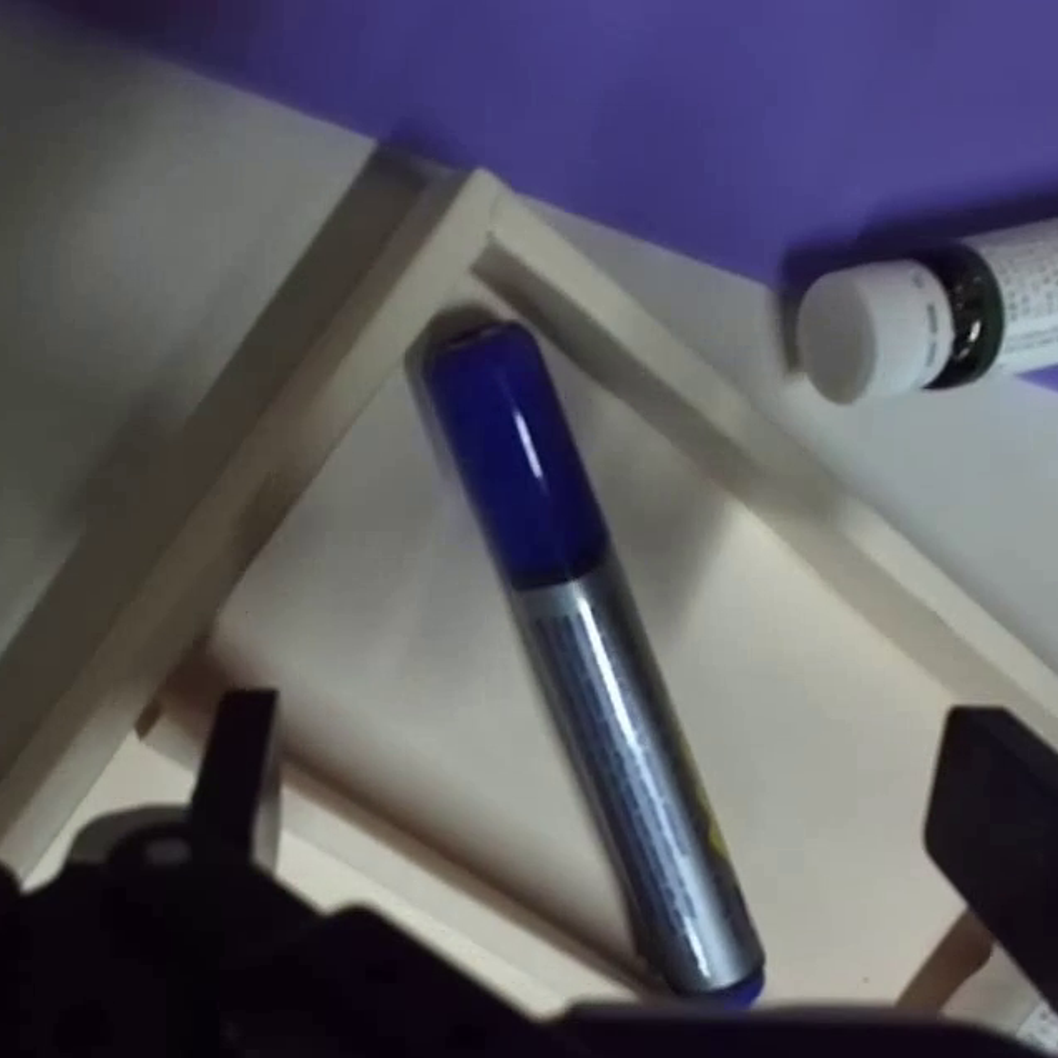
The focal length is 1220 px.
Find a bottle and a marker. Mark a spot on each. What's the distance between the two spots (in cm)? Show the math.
Bottle: at (1032, 296), depth ≈ 19.3 cm
Marker: at (485, 376), depth ≈ 18.1 cm
Offset in the image plane ≈ 8.9 cm
Depth offset = 19.3 - 18.1 = 1.2 cm
Distance = √(offset in the image plane² + depth offset²) = √(8.9² + 1.2²) = 9.0 cm
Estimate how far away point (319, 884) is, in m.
0.20
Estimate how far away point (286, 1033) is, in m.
0.09
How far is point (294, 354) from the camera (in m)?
0.19
